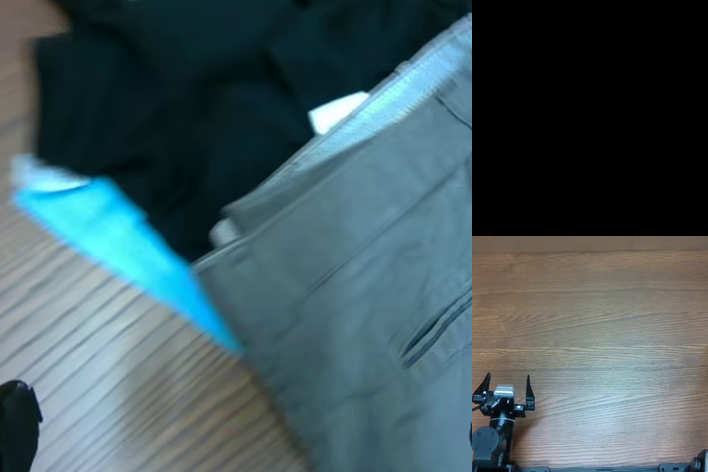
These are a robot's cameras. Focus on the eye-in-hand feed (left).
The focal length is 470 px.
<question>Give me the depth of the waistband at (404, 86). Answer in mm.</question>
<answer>256</answer>
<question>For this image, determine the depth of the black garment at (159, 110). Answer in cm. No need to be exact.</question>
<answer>25</answer>
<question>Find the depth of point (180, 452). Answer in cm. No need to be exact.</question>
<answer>26</answer>
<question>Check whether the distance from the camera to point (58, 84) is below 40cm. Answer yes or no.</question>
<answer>yes</answer>
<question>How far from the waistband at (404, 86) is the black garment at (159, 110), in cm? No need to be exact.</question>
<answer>13</answer>
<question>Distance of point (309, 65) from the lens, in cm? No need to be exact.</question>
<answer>27</answer>
